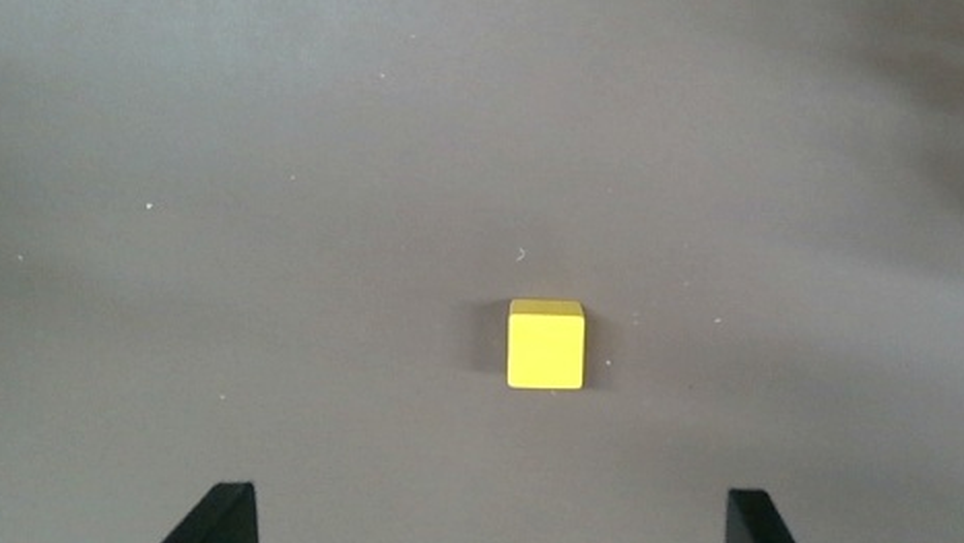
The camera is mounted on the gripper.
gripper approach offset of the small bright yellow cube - 0.359 m
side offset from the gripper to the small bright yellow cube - right: 0.009 m
